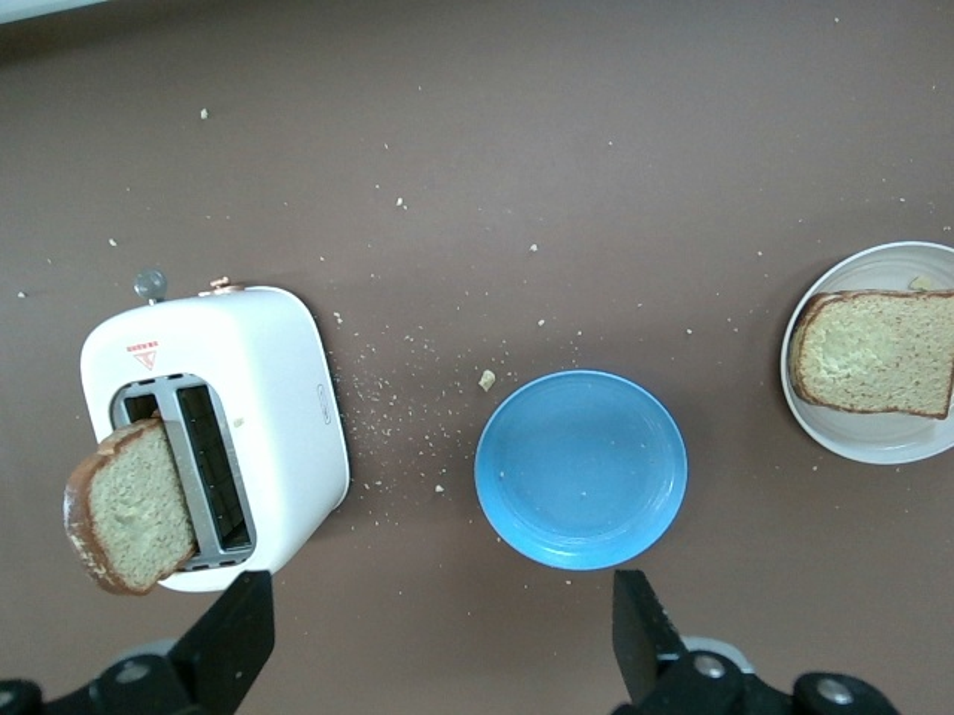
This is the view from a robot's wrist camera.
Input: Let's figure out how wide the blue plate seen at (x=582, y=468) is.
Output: ~197 millimetres
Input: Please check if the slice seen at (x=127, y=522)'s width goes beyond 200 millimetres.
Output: no
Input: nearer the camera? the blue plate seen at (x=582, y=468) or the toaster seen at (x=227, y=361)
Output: the toaster
